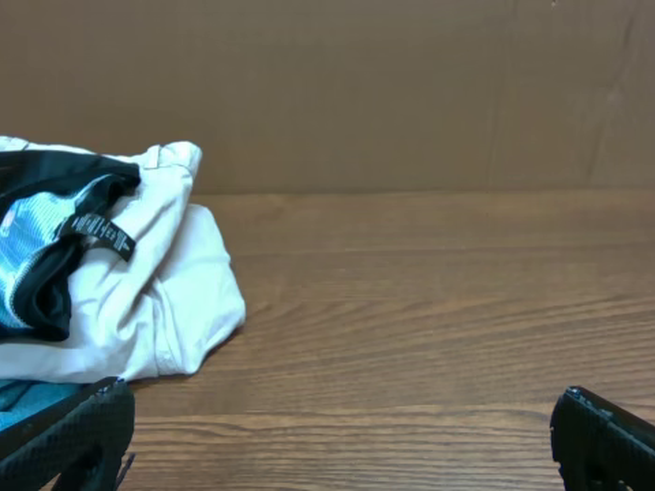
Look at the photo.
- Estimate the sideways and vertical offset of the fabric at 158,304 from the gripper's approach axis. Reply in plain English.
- The alignment correction needed for the fabric at 158,304 in the end effector's frame is 5.7 in left and 4.6 in down.
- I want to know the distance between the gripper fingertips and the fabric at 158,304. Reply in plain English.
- Distance from the claw tips to the fabric at 158,304 is estimated at 11.2 in.
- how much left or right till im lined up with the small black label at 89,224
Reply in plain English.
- The left/right displacement of the small black label at 89,224 relative to the tool tip is 7.2 in left.
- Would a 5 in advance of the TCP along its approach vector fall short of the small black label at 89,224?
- yes
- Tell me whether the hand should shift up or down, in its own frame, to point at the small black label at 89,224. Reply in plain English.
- In the end effector's frame, the vertical direction toward the small black label at 89,224 is down.
